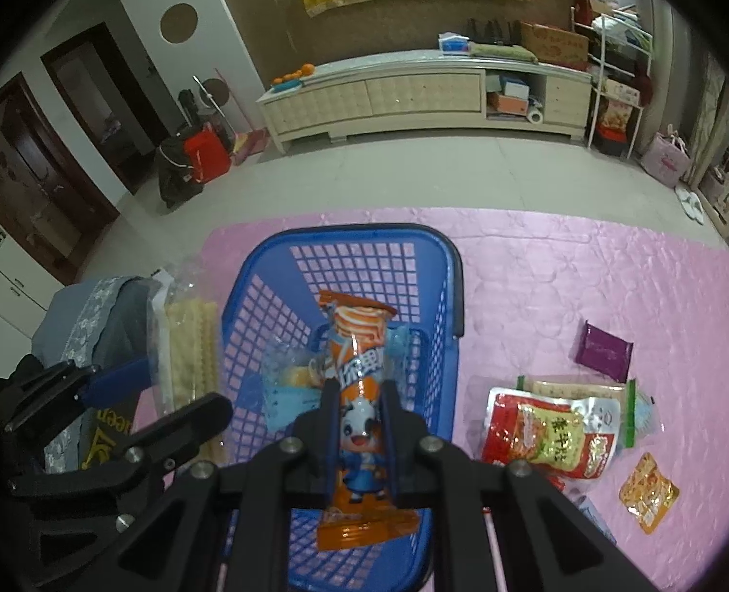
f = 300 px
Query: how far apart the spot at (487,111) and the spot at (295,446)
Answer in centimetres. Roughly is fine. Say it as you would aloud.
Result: one hundred fifty-two centimetres
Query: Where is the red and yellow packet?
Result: On the table, right of the basket
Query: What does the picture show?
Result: A black gripper holds an orange snack package over a blue plastic basket on a pink-covered table, with other packaged snacks to the right and a living room behind.
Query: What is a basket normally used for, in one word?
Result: Storage
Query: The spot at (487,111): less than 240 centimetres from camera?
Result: yes
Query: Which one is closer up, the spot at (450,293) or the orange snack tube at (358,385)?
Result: the orange snack tube at (358,385)
